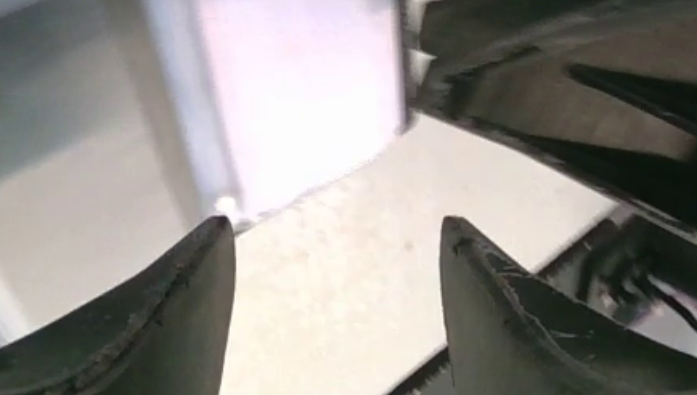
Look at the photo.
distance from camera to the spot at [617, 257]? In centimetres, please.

46.1

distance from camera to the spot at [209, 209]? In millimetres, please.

198

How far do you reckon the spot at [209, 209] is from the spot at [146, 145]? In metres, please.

0.032

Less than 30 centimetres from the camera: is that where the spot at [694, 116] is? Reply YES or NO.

YES

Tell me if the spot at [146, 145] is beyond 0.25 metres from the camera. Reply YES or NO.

NO

